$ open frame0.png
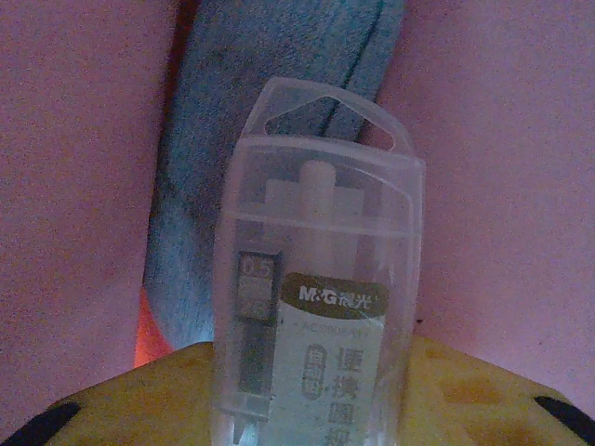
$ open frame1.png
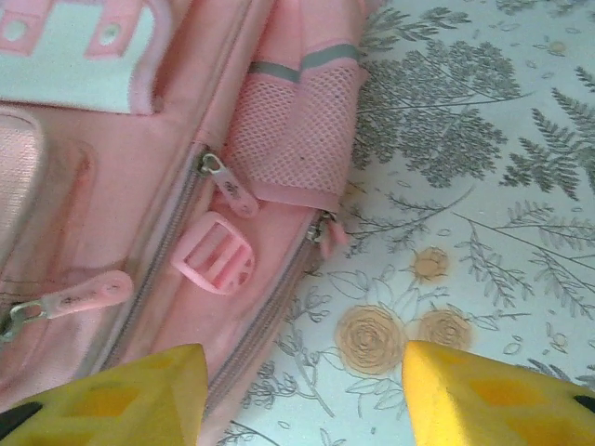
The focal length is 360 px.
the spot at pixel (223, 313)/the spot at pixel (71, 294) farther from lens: the spot at pixel (223, 313)
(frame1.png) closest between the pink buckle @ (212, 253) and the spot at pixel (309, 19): the pink buckle @ (212, 253)
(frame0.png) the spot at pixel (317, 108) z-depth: 10 cm
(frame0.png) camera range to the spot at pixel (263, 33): 10 cm
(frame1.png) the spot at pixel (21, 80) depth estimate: 18 cm
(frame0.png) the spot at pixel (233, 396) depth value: 8 cm
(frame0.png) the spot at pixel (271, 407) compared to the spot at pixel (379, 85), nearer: the spot at pixel (271, 407)
